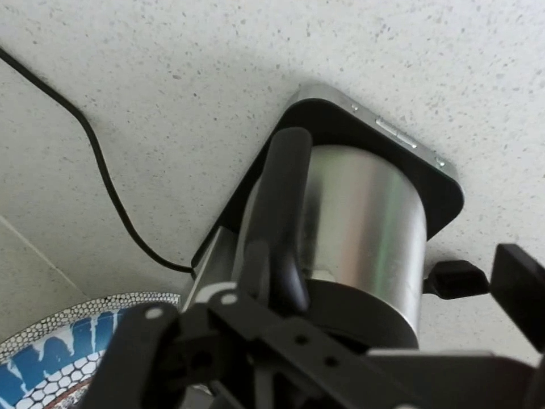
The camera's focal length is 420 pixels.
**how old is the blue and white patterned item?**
can't tell from the photo

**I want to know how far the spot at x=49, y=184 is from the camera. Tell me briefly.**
The spot at x=49, y=184 sits about 480 millimeters away.

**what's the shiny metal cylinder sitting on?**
a black base with silver edge

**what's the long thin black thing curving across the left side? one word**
cable

